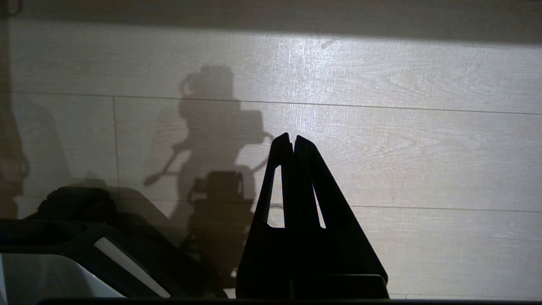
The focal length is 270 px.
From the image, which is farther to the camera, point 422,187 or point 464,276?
point 464,276

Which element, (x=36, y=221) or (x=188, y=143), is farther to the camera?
(x=188, y=143)

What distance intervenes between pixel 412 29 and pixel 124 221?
649mm

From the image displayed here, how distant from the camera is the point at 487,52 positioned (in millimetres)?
482

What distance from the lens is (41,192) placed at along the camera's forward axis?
52.6 cm

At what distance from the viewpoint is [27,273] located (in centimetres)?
28.5

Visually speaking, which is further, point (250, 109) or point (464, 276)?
point (464, 276)

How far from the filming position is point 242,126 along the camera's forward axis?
1.658ft

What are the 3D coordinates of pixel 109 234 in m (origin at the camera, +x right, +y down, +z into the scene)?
(-0.206, 0.104, 0.346)

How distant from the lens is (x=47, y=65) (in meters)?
0.481

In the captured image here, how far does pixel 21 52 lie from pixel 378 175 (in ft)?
2.244

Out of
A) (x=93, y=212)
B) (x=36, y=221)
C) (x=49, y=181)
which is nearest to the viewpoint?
(x=36, y=221)

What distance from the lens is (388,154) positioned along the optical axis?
51.5 cm

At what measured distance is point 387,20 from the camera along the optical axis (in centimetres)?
47.0

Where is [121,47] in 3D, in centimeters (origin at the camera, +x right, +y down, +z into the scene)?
(-26.2, -18.7, 47.7)

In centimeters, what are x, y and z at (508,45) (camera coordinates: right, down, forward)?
(42.5, -19.3, 48.0)

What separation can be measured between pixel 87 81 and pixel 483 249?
847mm

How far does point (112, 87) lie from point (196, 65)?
0.158 m

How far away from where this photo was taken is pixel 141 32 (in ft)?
1.550

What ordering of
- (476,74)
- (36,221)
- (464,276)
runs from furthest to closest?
(464,276) > (476,74) > (36,221)

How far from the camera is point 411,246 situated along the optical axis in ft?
1.825

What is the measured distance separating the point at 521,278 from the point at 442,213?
0.797 ft

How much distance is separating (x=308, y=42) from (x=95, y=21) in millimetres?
371
